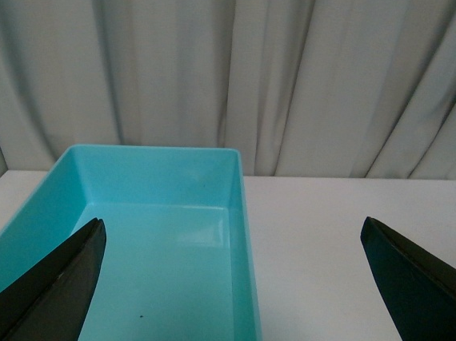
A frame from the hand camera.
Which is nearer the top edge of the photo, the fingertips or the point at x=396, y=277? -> the fingertips
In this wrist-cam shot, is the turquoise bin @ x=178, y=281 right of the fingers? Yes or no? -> no
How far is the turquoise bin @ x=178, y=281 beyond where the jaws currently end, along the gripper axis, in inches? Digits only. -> 6.8
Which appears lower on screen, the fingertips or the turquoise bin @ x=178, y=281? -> the turquoise bin @ x=178, y=281
